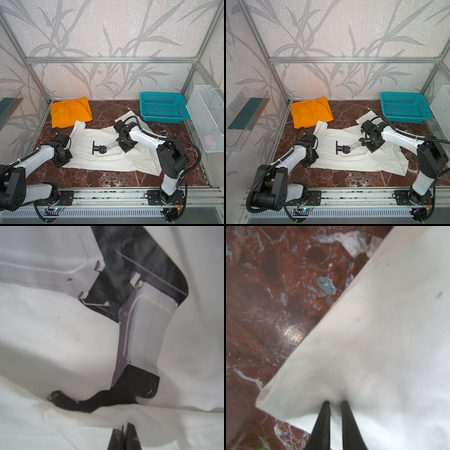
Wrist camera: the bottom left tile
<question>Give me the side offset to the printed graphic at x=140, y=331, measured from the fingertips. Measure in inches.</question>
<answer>Right 0.7 in</answer>
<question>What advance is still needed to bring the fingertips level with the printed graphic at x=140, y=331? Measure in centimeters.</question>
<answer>5.5 cm</answer>
